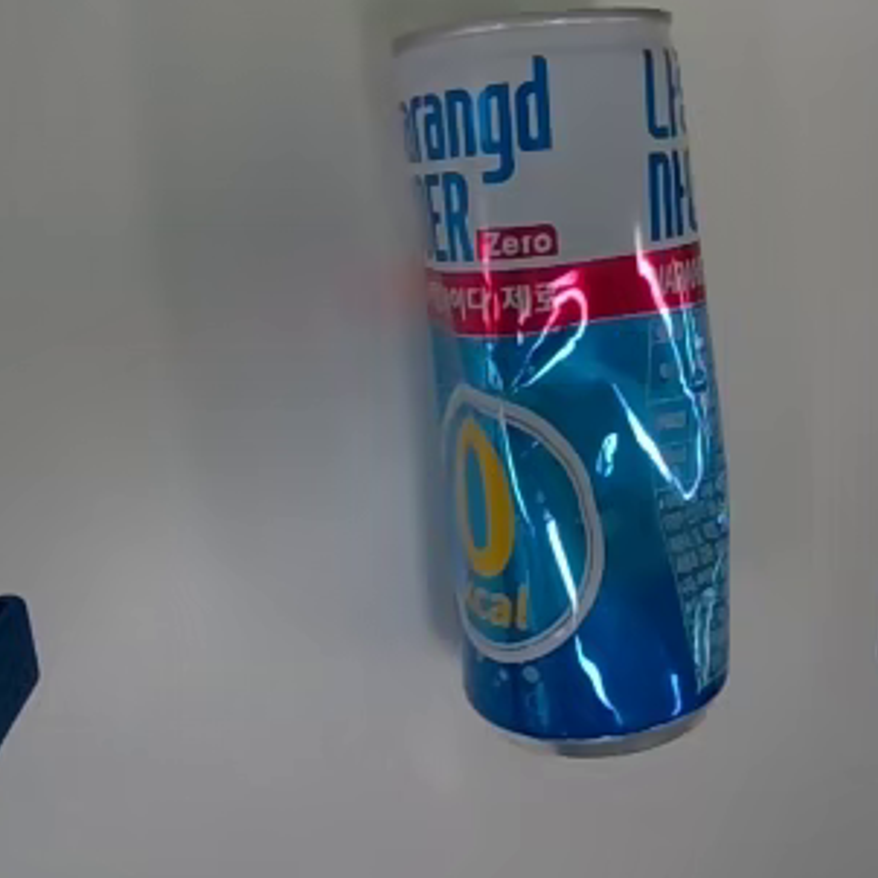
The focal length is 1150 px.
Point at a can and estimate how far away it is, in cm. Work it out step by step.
Pixel: (588, 518)
Endpoints: (531, 15), (615, 749)
Size in the image = sqrt((615 - 531)^2 + (749 - 15)^2) = 739 px
Real size: about 12.9 cm
Depth = focal length * real size / size in the image = 1150 * 12.9 / 739 = 20.1 cm
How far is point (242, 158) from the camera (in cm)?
22.1
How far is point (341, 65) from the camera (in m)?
0.227
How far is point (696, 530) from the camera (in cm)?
20.7
